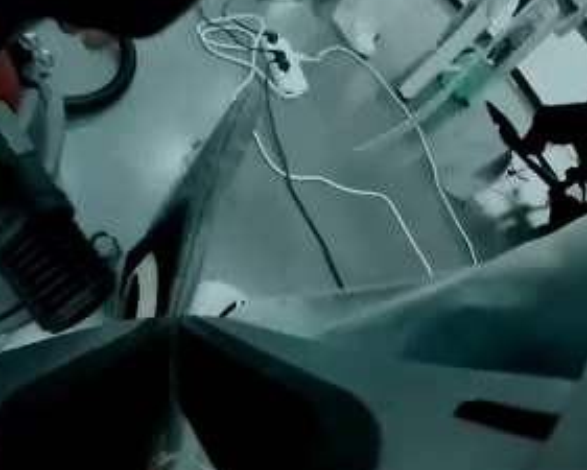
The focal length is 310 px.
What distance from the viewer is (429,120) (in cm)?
131.5

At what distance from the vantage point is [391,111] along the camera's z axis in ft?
3.887

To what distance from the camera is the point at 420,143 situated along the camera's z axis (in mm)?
1214

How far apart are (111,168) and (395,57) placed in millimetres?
1393

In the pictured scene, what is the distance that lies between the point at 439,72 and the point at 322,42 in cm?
46.2

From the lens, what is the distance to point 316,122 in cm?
93.3

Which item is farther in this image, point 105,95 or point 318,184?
point 318,184

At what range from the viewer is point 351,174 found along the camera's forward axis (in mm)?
936

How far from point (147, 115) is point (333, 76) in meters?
0.710

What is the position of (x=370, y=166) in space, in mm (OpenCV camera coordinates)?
(241, -202, 997)

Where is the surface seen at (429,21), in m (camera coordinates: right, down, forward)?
(0.996, -1.307, 1.865)

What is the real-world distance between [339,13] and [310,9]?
130 mm

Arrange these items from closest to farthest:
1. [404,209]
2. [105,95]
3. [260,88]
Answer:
[105,95] < [260,88] < [404,209]

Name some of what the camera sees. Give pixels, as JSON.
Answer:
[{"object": "thin grey strip", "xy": [214, 180]}]

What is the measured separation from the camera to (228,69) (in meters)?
0.815

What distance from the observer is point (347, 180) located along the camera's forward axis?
0.919 metres

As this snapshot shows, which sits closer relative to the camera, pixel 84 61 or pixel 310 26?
pixel 84 61

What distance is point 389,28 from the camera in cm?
150.6
